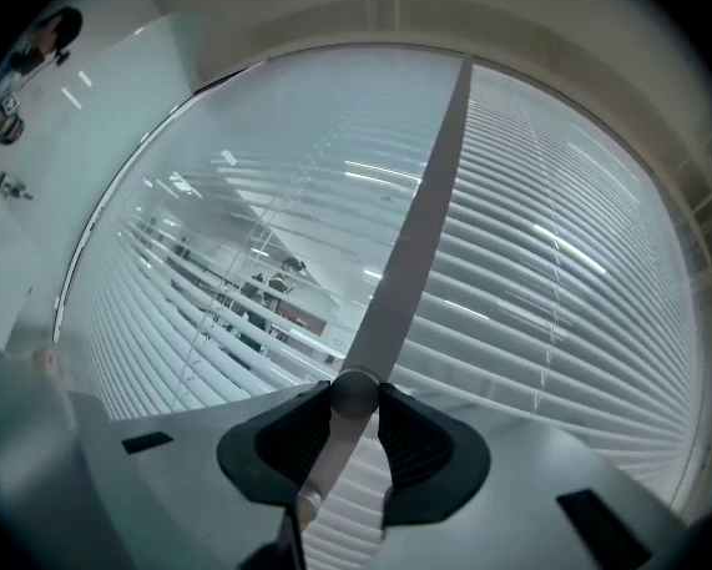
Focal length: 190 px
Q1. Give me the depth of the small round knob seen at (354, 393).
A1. approx. 110 mm

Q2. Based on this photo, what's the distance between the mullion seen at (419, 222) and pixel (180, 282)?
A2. approx. 283 mm

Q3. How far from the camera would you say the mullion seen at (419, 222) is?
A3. approx. 152 mm

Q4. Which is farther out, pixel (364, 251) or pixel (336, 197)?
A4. pixel (336, 197)

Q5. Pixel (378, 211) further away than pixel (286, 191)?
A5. no

